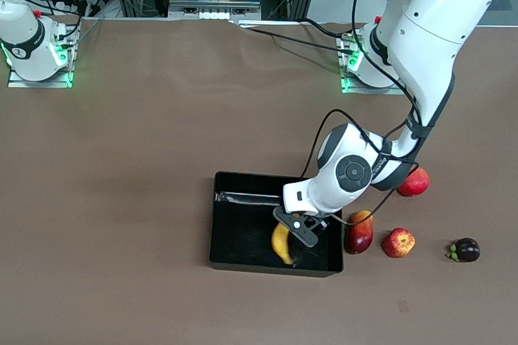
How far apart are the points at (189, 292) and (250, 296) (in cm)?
15.8
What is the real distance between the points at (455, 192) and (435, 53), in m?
0.618
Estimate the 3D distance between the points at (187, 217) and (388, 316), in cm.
57.7
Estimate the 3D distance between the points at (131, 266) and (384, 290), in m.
0.658
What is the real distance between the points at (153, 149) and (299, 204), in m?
0.493
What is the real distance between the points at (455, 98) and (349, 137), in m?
0.681
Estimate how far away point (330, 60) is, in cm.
129.2
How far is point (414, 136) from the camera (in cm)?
77.7
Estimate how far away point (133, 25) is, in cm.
133.1
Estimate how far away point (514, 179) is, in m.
1.159
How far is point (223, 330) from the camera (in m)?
1.026
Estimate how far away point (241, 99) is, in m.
1.237
